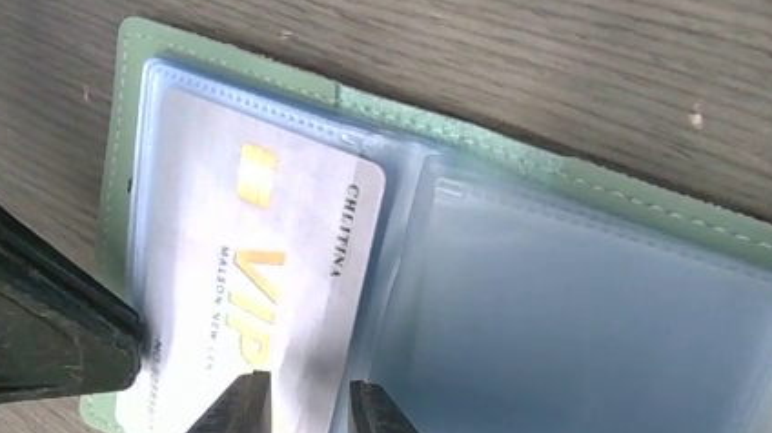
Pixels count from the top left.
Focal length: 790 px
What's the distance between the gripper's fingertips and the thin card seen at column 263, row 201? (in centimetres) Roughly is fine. about 4 centimetres
